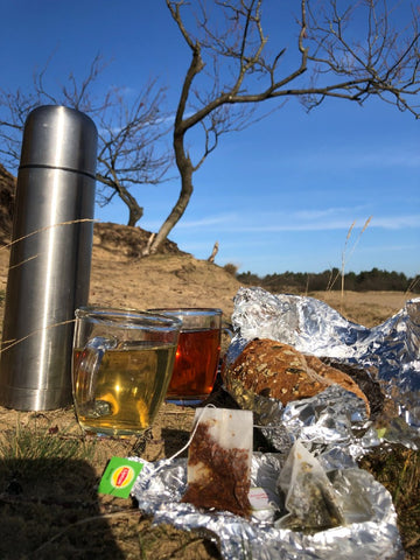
the tea bag seen at (221, 461) width (cm)	4.0
gripper opening for the glass of tea seen at (121, 369) (cm)	9.5
closer to viewer the seeded bread roll seen at (285, 372) vs the green tea bag tag seen at (119, 477)	green tea bag tag
far object the tea bag seen at (221, 461) vs the glass of red tea seen at (194, 354)	glass of red tea
estimated width of the green tea bag tag seen at (119, 477) (cm)	3.0
the thermos lid seen at (60, 140) - width (cm)	6.3
